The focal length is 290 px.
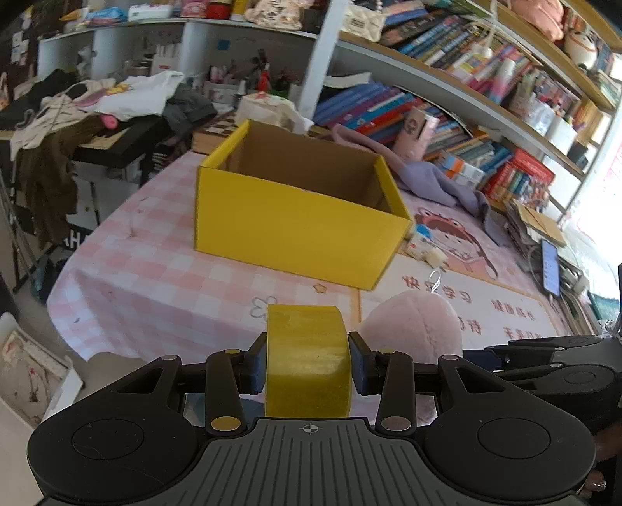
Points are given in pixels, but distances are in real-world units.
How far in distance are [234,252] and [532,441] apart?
0.342 metres

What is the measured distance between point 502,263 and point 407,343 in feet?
1.891

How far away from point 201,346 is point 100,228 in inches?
8.72

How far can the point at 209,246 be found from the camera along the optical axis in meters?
0.341

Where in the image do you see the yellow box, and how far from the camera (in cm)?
[295,230], 32.0 cm

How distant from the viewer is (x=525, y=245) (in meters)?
0.663

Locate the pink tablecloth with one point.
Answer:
(163,280)

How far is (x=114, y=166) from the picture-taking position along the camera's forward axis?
0.484 m

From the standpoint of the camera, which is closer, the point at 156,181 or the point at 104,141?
the point at 156,181

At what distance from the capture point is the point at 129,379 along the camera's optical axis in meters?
0.073

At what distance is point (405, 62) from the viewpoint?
59.2 centimetres

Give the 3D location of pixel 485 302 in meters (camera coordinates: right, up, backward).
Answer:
(0.310, -0.061, -0.451)

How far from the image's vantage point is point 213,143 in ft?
1.744

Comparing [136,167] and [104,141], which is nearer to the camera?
[104,141]

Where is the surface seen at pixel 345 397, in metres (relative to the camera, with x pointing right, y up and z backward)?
(0.015, -0.058, -0.121)

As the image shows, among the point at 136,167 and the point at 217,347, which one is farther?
the point at 136,167

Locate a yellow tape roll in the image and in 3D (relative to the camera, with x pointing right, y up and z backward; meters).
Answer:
[307,362], at (-0.002, -0.040, -0.120)

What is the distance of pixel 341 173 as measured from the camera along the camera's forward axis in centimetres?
48.3

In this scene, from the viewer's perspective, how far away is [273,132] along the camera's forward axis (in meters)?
0.442

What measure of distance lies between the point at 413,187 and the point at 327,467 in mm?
711
